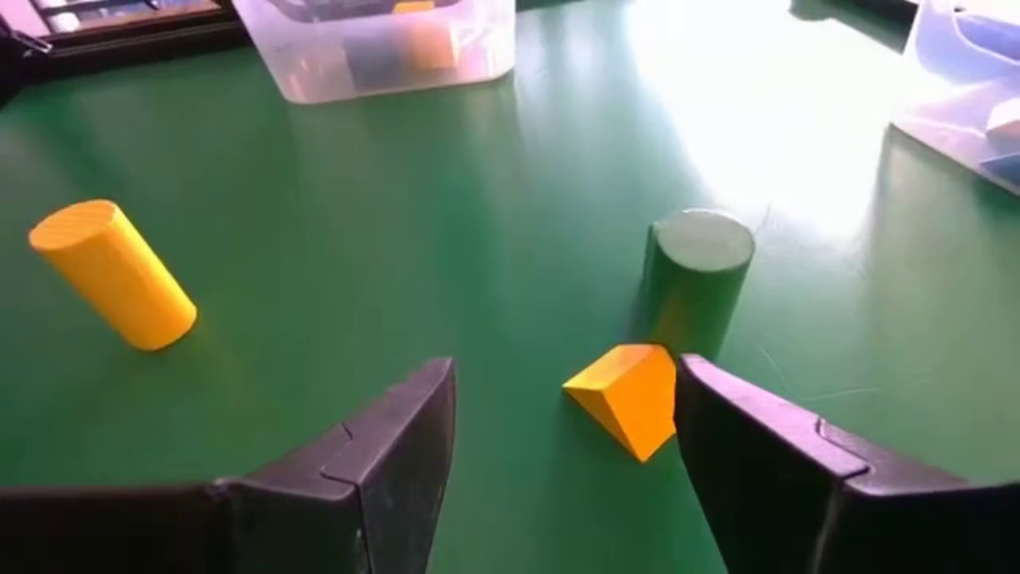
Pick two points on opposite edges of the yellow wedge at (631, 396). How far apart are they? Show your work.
Physical size ≈ 3.5 cm
Edge pixels: (602, 426), (672, 356)
Apparent size = √((672 - 602)² + (426 - 356)²) = 99 px
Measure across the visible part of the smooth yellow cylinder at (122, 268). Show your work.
Physical size ≈ 3.1 cm
Edge pixels: (89, 302), (147, 243)
Apparent size = √((147 - 89)² + (302 - 243)²) = 83 px
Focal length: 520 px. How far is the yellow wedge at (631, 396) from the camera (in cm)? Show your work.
Depth = focal length × physical size / apparent size = 520 × 3.5 / 99 = 18.4 cm
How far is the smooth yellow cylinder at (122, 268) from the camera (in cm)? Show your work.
Depth = focal length × physical size / apparent size = 520 × 3.1 / 83 = 19.4 cm
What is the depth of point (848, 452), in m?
0.07
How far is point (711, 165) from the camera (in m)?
0.30
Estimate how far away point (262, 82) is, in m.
0.42
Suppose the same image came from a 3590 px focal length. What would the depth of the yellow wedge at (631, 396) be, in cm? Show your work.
Depth = focal length × physical size / apparent size = 3590 × 3.5 / 99 = 126.9 cm
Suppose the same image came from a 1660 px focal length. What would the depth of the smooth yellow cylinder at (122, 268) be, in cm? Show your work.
Depth = focal length × physical size / apparent size = 1660 × 3.1 / 83 = 62.0 cm
